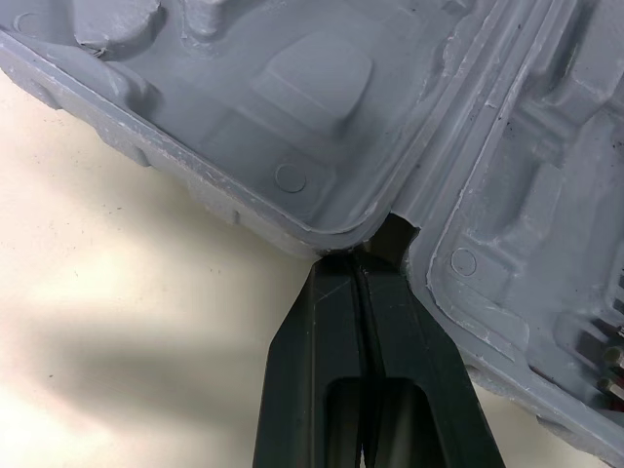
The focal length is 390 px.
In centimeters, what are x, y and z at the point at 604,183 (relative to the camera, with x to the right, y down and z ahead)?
(9.6, -1.7, 12.4)

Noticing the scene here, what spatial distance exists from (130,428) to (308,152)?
0.255ft

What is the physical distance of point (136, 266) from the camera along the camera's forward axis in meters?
0.089

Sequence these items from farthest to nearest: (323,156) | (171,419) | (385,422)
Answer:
(323,156) > (171,419) > (385,422)

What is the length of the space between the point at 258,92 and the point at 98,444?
9.4 cm

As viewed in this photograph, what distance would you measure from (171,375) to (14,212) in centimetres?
5.2

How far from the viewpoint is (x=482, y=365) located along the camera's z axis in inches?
3.25

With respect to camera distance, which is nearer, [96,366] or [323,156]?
[96,366]

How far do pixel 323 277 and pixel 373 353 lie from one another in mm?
20

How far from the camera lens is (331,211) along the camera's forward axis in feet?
0.306

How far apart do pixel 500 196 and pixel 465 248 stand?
2.2 centimetres

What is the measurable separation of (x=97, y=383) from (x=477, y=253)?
9.4 centimetres

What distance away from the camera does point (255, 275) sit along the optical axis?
8.6cm

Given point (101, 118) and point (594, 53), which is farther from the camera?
point (594, 53)

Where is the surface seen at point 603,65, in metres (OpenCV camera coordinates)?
(0.095, -0.055, 0.123)

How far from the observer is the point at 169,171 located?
86mm

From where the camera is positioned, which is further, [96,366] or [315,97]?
[315,97]

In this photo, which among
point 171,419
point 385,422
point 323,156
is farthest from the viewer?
point 323,156

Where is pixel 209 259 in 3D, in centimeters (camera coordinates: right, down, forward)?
(-2.4, 0.6, 8.8)

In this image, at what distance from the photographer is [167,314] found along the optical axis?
3.46 inches

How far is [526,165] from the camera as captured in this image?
115 mm

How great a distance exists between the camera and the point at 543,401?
82mm

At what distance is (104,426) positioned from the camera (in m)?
0.080
